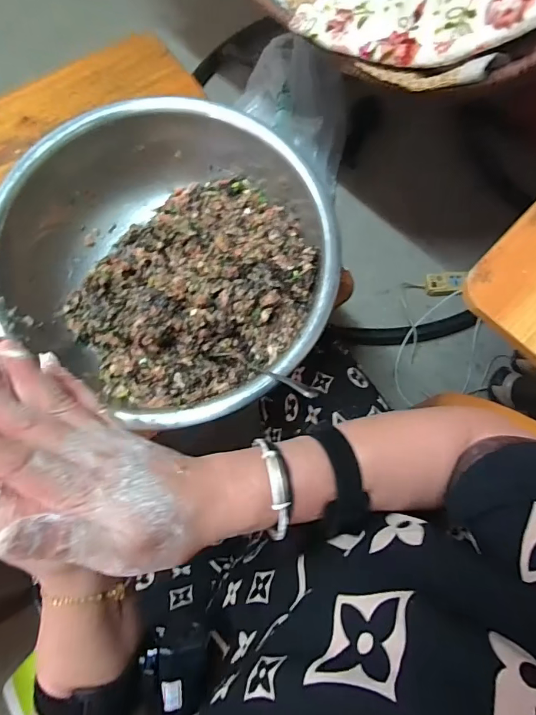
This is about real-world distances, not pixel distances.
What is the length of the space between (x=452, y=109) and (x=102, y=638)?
138.1 centimetres

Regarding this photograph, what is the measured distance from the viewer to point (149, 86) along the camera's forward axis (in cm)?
64.5

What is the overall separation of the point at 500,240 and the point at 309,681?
1.331 ft

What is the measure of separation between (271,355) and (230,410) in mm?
86

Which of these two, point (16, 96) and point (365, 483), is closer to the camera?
point (365, 483)

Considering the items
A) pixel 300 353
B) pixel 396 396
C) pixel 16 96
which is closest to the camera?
pixel 300 353

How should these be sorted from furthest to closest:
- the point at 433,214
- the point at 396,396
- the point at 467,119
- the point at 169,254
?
the point at 433,214 → the point at 467,119 → the point at 396,396 → the point at 169,254

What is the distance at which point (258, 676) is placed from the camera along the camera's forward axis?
0.854ft

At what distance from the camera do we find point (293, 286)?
0.474 metres

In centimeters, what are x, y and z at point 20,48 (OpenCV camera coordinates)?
(-78.2, -97.8, 131.1)

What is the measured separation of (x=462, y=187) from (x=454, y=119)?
20.5 centimetres

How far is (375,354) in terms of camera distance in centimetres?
104.8

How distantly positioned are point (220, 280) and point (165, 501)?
0.944 ft

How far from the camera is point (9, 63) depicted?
51.02 inches

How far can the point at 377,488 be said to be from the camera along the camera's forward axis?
1.001 ft

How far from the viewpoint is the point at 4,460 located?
0.219m

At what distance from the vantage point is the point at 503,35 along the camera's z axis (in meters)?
0.475

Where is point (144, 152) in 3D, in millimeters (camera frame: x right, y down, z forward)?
(-167, -276, 559)

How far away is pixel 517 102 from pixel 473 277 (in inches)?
41.11

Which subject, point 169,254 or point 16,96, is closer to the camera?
point 169,254

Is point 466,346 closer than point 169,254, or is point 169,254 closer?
point 169,254

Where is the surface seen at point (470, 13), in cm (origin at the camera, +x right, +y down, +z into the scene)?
(25.8, -43.9, 50.3)

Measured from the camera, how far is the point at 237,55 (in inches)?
48.58
